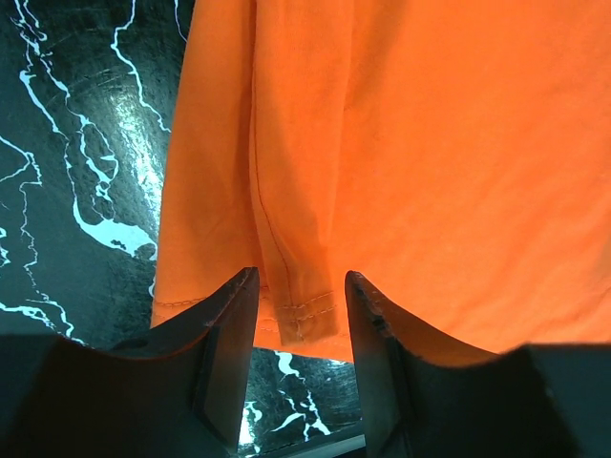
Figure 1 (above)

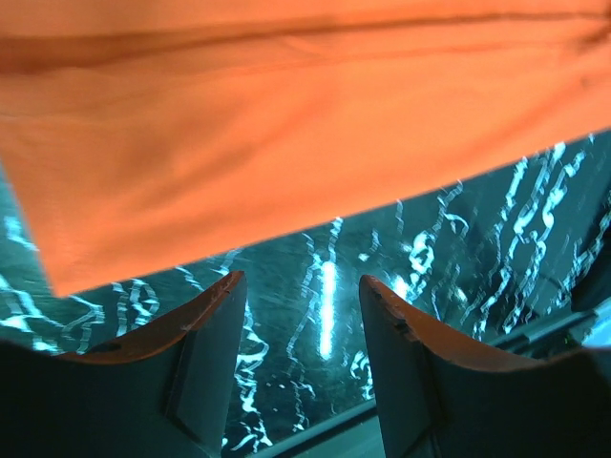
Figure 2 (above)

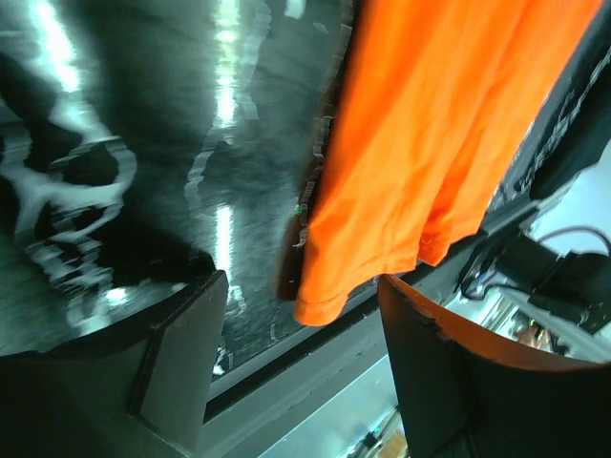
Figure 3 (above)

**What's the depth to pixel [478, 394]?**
0.065 m

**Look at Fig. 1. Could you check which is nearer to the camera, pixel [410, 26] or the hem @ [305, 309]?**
pixel [410, 26]

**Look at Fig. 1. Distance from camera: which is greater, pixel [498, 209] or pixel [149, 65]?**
pixel [498, 209]

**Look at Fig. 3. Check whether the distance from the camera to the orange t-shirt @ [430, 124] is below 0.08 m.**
nope

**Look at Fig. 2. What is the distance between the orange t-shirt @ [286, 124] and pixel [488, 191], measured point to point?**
0.202 m

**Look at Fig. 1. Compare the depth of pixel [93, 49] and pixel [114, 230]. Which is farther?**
pixel [114, 230]

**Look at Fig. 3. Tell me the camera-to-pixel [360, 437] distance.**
0.681 m

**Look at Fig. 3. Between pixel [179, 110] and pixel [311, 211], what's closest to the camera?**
pixel [179, 110]

